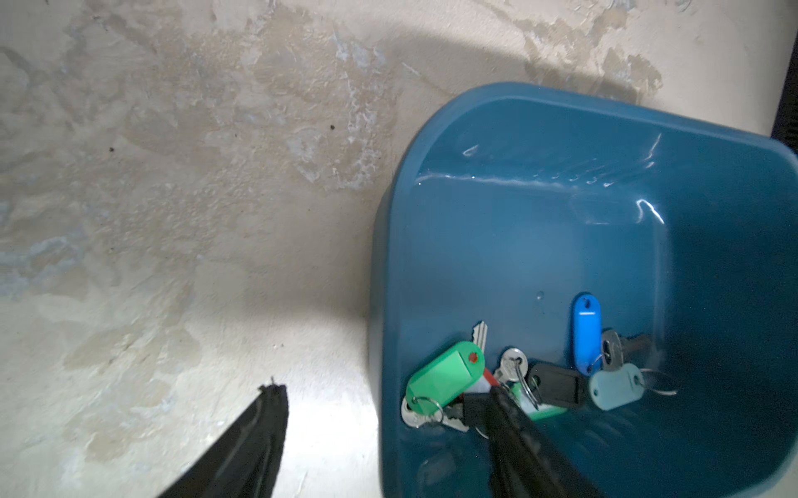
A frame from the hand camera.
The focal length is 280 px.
If the image were flipped horizontally, which would be further left, the green tag at (445,374) or the blue tag at (587,332)? The blue tag
If the pale teal tag at (615,386) tows the green tag at (445,374) behind it, which way is the pair heading in the image, left or right? Right
